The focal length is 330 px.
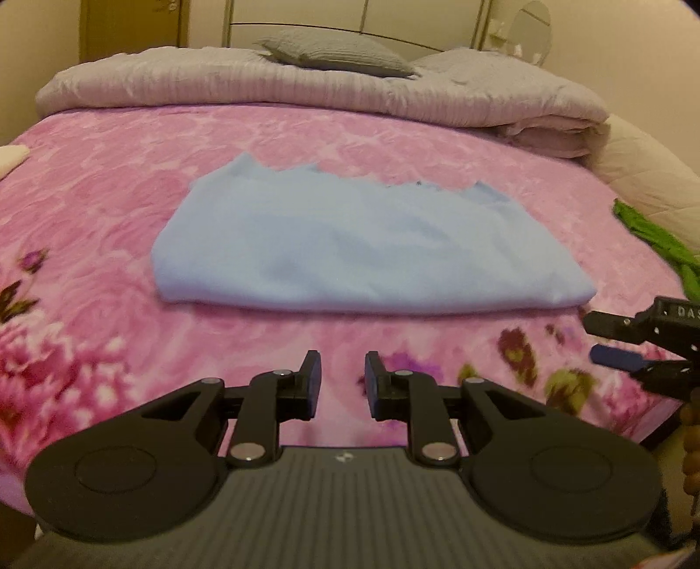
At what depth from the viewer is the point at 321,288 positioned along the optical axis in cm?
24.9

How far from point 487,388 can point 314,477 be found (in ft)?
0.191

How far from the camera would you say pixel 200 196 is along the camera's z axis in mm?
310

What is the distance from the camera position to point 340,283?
10.05 inches

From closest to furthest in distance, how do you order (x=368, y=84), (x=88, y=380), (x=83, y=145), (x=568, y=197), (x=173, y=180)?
1. (x=88, y=380)
2. (x=173, y=180)
3. (x=83, y=145)
4. (x=568, y=197)
5. (x=368, y=84)

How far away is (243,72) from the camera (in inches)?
25.28

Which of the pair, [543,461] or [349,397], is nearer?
[543,461]

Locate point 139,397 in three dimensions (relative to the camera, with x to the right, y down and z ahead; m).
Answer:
(-0.131, 0.074, 0.166)

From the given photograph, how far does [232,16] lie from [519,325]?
6.868ft

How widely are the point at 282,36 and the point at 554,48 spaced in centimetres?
136.4

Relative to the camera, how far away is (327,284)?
252 mm

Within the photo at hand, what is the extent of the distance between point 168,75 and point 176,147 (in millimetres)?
354

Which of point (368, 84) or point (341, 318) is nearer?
point (341, 318)

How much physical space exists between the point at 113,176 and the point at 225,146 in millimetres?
197

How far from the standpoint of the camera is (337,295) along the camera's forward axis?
24.7 cm

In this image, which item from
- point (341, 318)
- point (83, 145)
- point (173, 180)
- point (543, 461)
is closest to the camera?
point (543, 461)

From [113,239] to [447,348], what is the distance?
335 mm

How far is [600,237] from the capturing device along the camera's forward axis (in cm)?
49.7

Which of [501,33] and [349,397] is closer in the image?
[349,397]

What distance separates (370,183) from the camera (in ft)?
1.402

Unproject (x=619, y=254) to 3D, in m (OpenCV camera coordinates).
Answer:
(0.532, -0.052, 0.463)

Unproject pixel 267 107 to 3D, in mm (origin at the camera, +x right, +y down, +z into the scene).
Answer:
(-188, -420, 686)

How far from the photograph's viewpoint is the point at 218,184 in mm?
344
